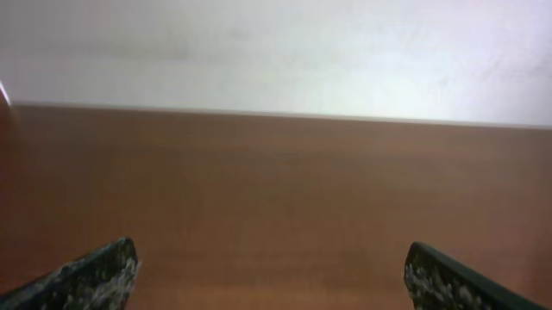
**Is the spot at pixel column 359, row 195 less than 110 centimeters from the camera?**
Yes

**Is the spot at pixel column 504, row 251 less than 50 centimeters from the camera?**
Yes

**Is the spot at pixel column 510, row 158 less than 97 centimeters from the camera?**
Yes

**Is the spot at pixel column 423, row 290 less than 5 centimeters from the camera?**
No

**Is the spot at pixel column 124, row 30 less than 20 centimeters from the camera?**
No

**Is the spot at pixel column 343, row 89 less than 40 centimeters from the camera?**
No

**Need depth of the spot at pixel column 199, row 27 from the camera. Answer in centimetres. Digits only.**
54.9

